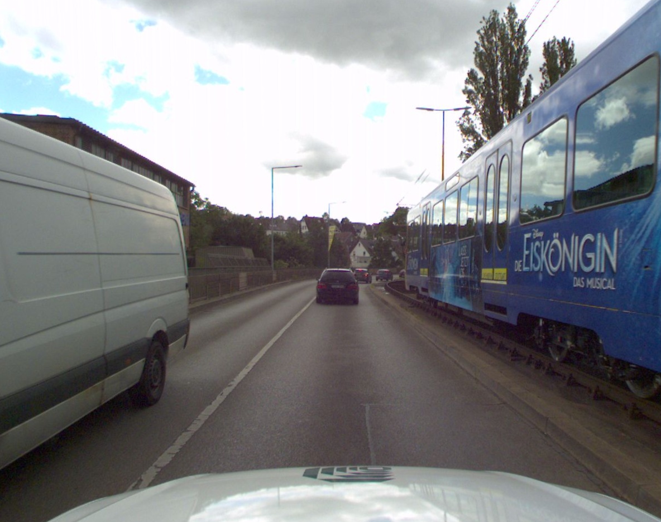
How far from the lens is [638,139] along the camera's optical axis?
432 cm

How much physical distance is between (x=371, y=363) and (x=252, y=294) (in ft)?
64.4

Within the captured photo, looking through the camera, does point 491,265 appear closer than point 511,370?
No

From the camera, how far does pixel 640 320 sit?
14.0ft

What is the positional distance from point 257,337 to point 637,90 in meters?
8.86

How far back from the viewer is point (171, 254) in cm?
681

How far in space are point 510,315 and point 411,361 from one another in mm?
1705

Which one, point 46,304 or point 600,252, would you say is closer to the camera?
point 46,304

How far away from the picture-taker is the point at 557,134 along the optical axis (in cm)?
601

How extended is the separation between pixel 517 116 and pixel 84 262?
19.7ft

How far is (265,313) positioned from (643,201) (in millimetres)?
14333

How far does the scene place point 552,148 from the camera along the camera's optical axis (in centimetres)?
605

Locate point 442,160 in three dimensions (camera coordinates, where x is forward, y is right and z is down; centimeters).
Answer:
(2944, 616, -542)

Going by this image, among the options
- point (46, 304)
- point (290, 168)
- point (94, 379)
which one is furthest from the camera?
point (290, 168)

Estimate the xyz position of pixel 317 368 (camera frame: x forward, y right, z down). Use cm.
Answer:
(814, -19, 159)

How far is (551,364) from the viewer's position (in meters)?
7.27

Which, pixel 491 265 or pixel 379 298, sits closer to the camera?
pixel 491 265

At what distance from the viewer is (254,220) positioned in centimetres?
7422

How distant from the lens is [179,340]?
273 inches

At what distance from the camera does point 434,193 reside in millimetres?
14481

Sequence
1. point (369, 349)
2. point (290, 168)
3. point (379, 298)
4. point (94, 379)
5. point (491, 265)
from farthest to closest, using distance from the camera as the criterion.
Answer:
1. point (290, 168)
2. point (379, 298)
3. point (369, 349)
4. point (491, 265)
5. point (94, 379)

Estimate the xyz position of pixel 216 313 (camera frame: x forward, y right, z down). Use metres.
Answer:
(17.50, -3.64, 1.65)

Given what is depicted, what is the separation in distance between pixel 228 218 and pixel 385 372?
230 ft
